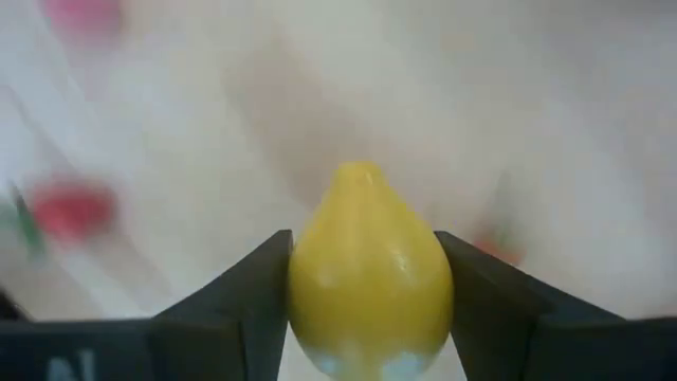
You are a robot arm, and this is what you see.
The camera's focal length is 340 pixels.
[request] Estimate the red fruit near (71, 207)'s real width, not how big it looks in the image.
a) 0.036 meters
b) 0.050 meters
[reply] a) 0.036 meters
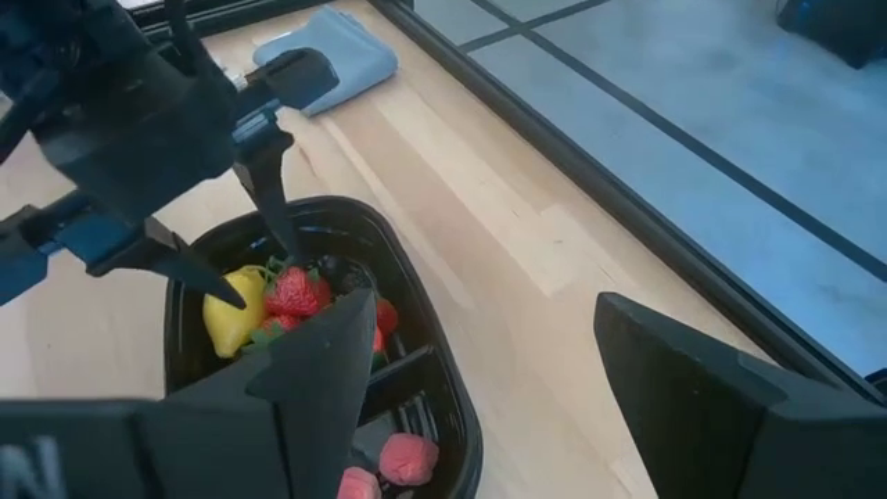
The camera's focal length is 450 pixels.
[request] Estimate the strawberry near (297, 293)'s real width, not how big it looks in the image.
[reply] 0.030 meters
